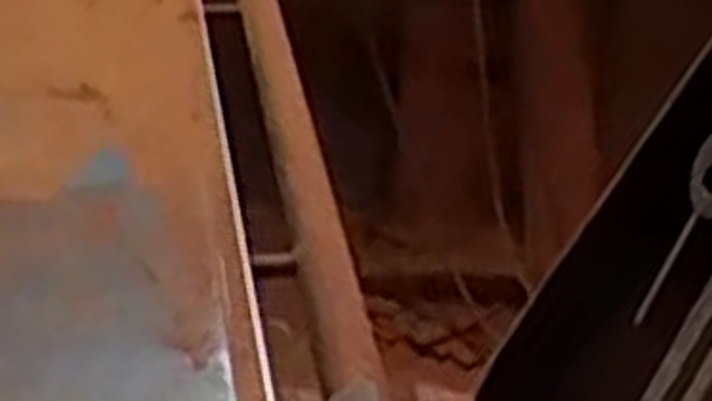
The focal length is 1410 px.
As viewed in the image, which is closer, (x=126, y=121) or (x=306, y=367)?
(x=306, y=367)

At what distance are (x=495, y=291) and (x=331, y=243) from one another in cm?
132.6

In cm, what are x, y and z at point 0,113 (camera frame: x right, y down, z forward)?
(-27.5, -6.7, 107.7)

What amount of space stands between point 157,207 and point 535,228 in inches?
51.11

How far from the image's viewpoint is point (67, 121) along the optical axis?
106.7cm

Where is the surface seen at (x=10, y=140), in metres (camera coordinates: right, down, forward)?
(-0.259, -0.045, 1.044)

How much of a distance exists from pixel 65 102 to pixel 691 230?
0.590 meters

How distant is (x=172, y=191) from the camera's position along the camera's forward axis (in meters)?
0.982

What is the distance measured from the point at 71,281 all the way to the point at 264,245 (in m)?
0.165

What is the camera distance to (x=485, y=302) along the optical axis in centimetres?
228.3

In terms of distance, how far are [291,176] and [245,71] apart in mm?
200

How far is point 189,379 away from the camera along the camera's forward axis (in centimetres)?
80.2

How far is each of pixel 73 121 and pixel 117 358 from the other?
0.992ft

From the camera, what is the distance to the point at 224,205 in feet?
3.178

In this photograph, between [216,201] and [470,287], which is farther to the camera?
[470,287]

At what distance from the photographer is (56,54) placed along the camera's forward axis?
116.4cm

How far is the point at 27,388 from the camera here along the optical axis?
2.579 ft

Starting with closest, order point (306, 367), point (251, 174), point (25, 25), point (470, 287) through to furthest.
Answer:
point (306, 367) < point (251, 174) < point (25, 25) < point (470, 287)

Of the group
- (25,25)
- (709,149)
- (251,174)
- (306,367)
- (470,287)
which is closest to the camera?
(709,149)

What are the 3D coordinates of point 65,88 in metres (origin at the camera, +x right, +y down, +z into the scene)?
(-0.232, -0.089, 1.116)

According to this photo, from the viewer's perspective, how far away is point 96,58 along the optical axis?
115.5cm

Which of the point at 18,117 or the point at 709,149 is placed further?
the point at 18,117

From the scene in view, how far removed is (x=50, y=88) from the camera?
111.5 cm
